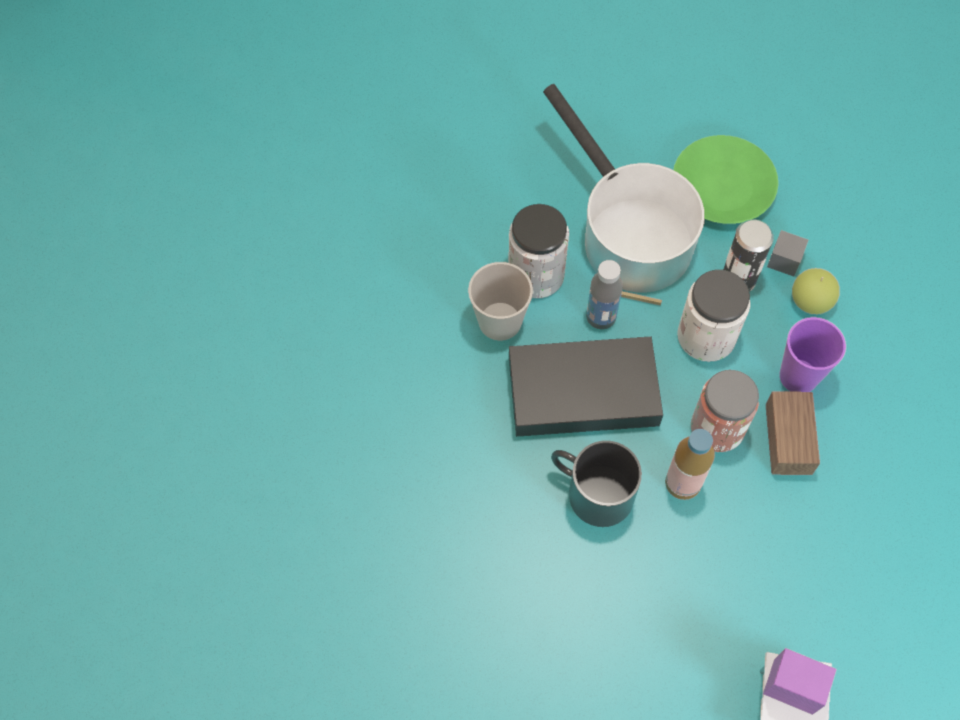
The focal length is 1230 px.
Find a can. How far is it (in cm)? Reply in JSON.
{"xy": [749, 251], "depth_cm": 173.5}
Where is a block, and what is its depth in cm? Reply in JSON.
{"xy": [799, 681], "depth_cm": 147.6}
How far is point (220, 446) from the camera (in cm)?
175.3
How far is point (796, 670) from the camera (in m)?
1.482
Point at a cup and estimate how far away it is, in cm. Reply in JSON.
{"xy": [500, 299], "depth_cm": 183.6}
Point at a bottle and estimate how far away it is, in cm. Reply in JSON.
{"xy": [604, 296], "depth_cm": 173.7}
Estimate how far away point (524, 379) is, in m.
1.747
